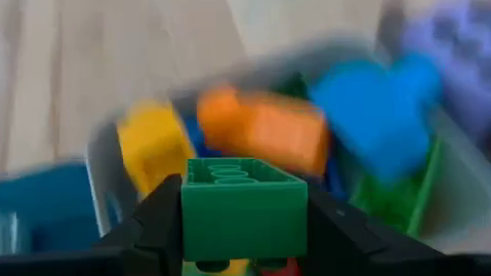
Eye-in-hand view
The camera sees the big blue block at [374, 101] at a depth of 17 centimetres.
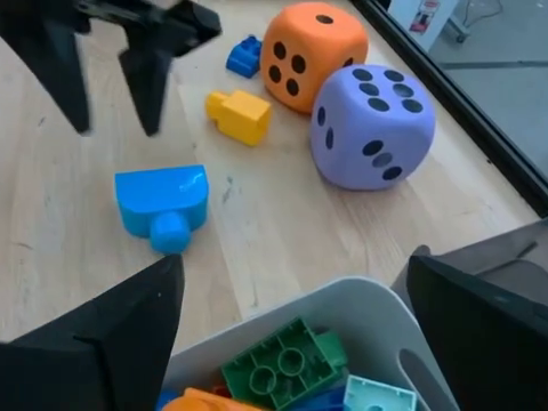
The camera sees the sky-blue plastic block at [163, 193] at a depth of 25 centimetres.
